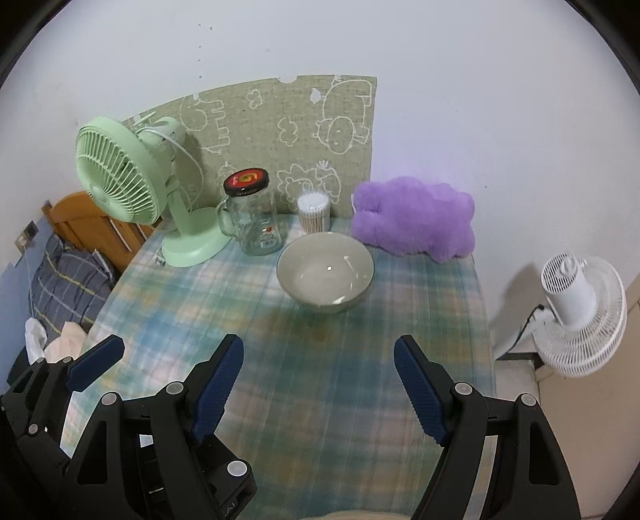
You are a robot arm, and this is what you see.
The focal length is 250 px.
### Range to the tabletop at pixel column 360, row 400? Report lengths in cm.
26.8

### Let me know the depth of the purple plush at pixel column 416, row 216. Report lengths in cm.
36.2

### What's the range from the camera to the mint green fan at pixel column 132, row 188? Report lengths in cm.
24.8

### Straight-line distance, the mint green fan at pixel column 132, row 188 to the tabletop at pixel column 360, row 400? Report lengths in cm.
40.4

### how far the pale grey-white bowl at pixel column 325, row 272 from the purple plush at pixel column 416, row 216
Report lengths in cm.
17.0

### Compared with the point at column 345, row 195, is the point at column 215, row 291 closer to the camera?
yes

### Give me the range from the camera to the point at column 418, row 254. Report lengths in cm.
41.6

